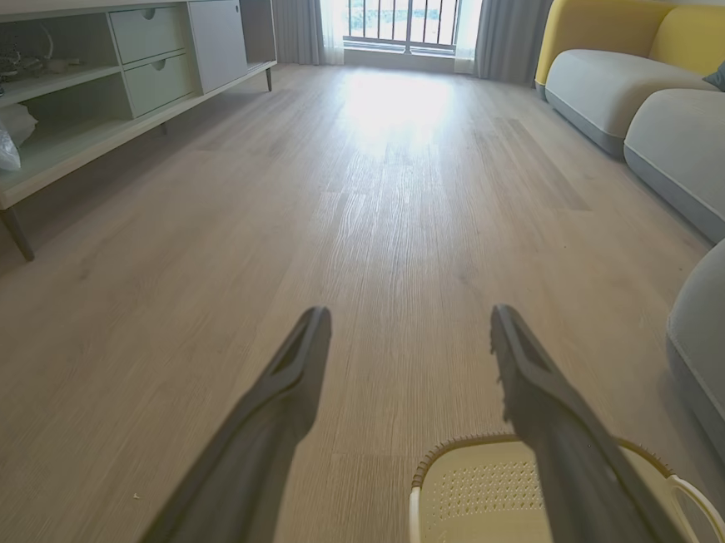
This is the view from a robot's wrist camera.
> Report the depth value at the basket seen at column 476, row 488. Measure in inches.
That's 19.1 in.
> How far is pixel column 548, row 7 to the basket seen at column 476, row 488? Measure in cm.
About 338.9 cm.
